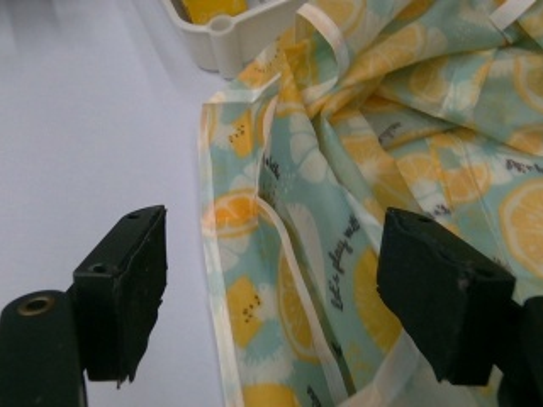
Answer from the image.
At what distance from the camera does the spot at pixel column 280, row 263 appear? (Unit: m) 0.159
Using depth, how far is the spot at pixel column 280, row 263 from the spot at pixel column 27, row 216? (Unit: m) 0.157
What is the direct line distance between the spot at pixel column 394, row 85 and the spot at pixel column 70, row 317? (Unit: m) 0.191
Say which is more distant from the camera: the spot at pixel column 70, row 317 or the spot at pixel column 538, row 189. spot at pixel column 538, row 189
